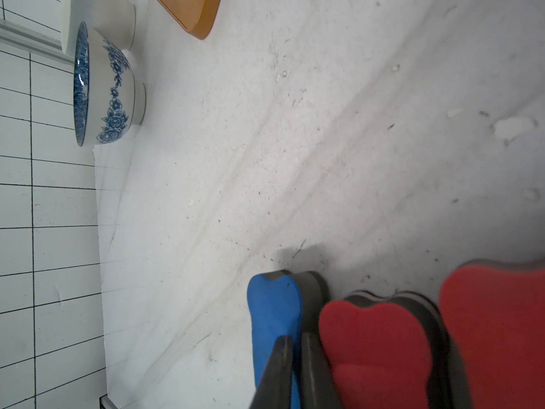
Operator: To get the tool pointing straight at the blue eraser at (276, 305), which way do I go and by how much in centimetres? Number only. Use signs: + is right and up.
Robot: -0.9, 1.4
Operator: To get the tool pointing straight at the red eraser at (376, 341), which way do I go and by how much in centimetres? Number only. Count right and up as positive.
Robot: 2.4, 2.3
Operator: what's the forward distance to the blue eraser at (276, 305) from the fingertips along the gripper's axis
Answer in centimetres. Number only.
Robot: 0.7
